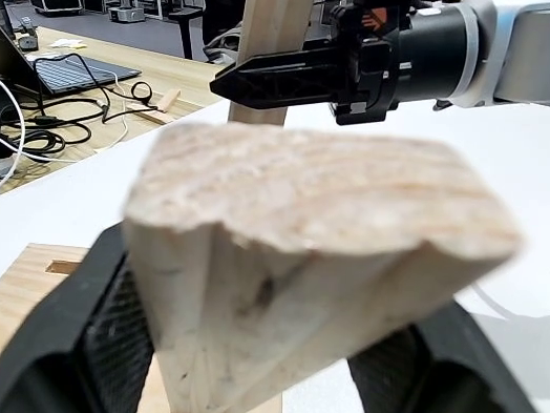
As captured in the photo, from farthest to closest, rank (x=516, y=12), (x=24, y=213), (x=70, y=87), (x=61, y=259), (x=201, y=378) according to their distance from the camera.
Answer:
1. (x=70, y=87)
2. (x=24, y=213)
3. (x=61, y=259)
4. (x=516, y=12)
5. (x=201, y=378)

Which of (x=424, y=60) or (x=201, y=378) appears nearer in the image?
(x=201, y=378)

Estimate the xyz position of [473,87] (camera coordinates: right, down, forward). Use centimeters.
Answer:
(11.1, -6.6, 18.8)

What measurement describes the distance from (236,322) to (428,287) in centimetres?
3.4

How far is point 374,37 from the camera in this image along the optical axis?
16.6cm

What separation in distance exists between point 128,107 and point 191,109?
0.408 feet

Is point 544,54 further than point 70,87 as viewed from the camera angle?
No

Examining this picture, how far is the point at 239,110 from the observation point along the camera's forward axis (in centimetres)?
18.8

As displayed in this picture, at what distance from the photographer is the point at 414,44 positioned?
0.571 ft

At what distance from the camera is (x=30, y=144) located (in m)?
0.451

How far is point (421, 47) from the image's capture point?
0.175 meters

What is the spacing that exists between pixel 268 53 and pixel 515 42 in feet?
0.416

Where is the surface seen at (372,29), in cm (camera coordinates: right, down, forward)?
(4.9, -9.0, 16.8)

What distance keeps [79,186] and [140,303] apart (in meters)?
0.397

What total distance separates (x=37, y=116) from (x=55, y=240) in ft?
1.136

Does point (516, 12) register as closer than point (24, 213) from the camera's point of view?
Yes

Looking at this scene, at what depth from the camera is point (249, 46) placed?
0.173 m

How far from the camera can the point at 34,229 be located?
322mm

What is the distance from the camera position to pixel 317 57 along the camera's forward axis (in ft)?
0.575

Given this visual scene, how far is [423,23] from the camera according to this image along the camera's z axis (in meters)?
0.175

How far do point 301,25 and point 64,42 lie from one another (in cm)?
127.2

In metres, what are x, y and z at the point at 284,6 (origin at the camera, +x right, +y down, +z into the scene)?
(0.005, -0.102, 0.164)

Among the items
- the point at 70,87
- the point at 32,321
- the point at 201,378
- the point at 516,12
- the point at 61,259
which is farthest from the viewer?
the point at 70,87
